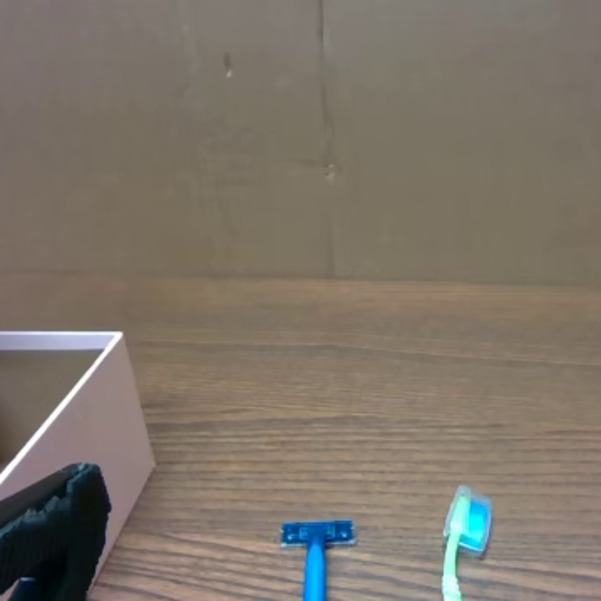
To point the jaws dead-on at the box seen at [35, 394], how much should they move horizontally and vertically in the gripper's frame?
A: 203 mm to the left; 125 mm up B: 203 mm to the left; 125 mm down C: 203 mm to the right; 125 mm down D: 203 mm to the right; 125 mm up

B

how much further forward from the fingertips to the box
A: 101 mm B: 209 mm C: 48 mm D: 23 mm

B

